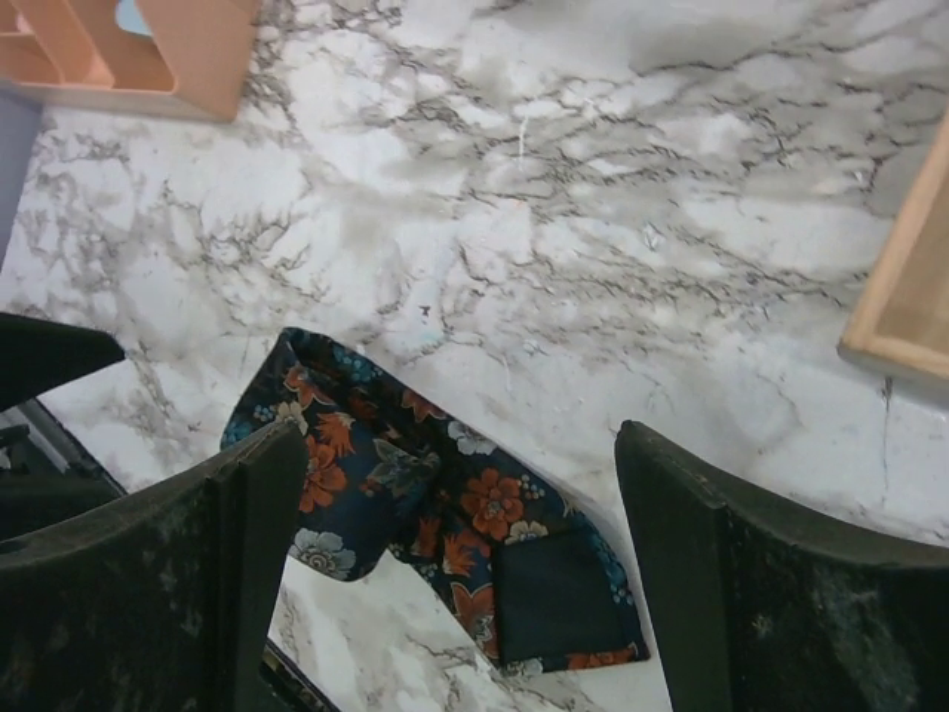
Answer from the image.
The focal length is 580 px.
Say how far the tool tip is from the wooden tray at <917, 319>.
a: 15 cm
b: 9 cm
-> a
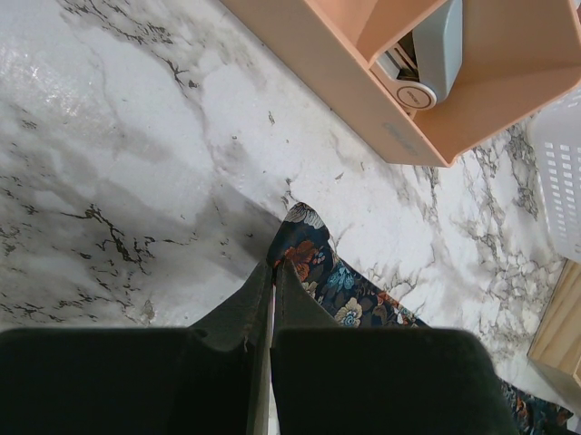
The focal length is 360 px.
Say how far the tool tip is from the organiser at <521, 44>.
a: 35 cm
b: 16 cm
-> b
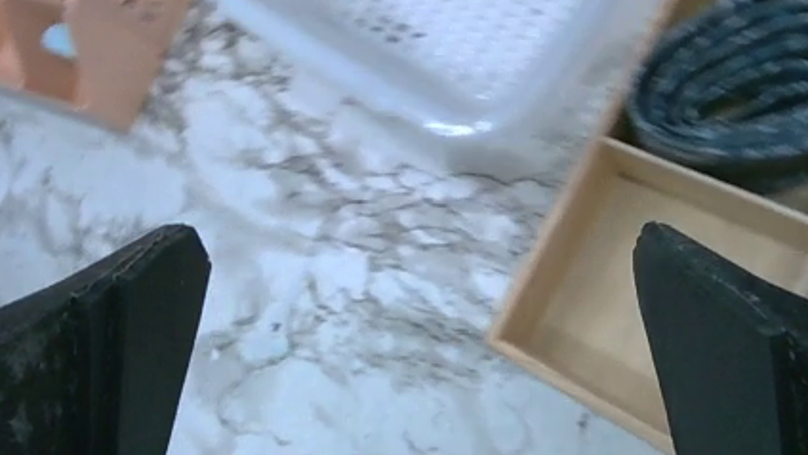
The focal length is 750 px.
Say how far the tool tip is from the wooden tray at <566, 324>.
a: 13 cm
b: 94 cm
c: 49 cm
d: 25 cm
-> d
